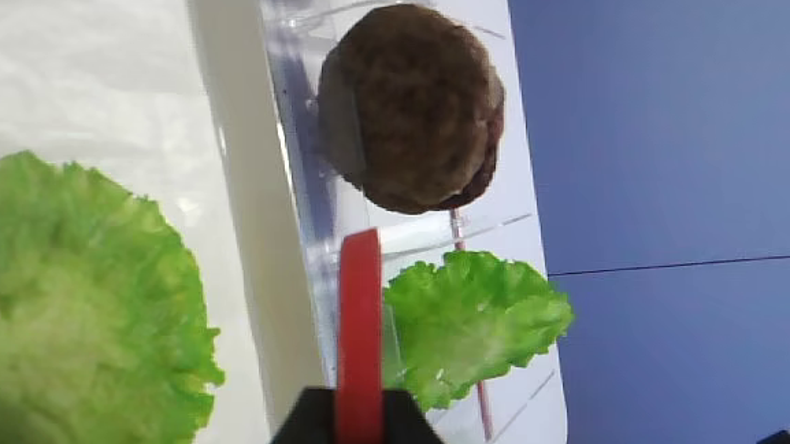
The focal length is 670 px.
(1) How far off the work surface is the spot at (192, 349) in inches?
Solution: 0.8 inches
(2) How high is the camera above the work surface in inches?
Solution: 7.4 inches
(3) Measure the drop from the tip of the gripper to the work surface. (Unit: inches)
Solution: 4.8 inches
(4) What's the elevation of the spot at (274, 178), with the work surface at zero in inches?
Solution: 0.7 inches
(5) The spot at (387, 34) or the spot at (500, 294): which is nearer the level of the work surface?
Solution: the spot at (387, 34)
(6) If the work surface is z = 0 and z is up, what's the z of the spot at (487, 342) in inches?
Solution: 2.5 inches
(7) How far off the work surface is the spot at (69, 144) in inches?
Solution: 0.0 inches
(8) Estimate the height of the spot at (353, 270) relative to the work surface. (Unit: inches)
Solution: 5.1 inches
